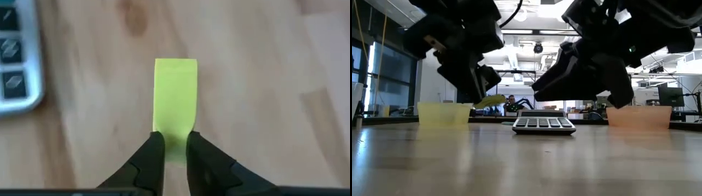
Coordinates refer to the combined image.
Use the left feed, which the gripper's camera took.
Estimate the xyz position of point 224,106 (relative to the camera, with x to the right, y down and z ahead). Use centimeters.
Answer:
(3.7, 0.6, 17.8)

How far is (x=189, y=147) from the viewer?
0.09m

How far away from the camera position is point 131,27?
0.571ft

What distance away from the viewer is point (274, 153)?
180mm

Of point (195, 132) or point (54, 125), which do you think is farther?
point (54, 125)

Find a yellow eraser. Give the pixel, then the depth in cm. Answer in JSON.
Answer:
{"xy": [175, 98], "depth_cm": 10.3}

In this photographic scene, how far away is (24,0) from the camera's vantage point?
5.69 inches

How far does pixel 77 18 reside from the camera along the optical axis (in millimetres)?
164

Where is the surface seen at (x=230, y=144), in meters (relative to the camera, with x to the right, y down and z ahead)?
(0.039, 0.034, 0.171)

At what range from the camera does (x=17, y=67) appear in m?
0.13

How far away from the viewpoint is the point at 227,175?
66mm

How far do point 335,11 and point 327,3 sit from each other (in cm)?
1.1

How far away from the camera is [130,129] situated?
0.15 m

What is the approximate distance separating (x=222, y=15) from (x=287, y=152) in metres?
0.12

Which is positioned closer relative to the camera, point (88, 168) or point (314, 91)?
point (88, 168)

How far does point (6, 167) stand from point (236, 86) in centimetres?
16.5

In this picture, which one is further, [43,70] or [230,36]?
[230,36]

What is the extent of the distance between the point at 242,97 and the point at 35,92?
0.14m
